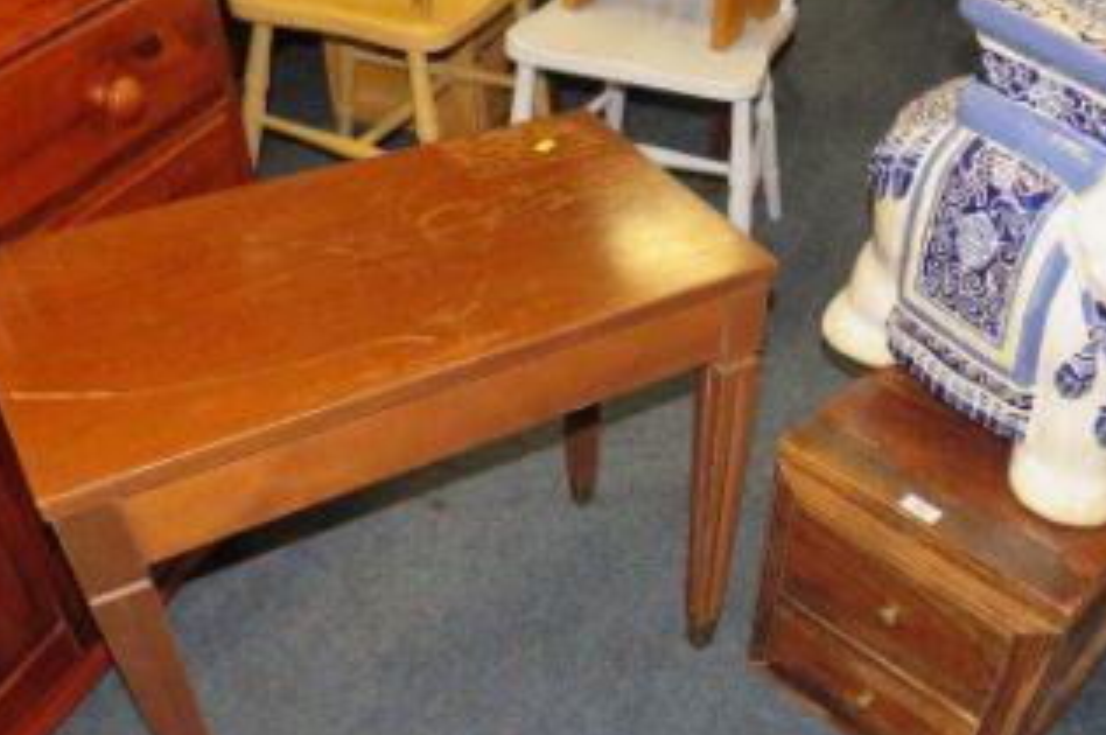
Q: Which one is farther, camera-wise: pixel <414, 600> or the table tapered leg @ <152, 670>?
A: pixel <414, 600>
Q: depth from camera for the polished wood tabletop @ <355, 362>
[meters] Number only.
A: 1.140
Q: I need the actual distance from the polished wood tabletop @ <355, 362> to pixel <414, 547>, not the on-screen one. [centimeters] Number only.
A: 62.6
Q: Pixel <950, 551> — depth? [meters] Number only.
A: 1.306
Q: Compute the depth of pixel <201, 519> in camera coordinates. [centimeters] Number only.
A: 110.4
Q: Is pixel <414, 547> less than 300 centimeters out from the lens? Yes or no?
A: yes
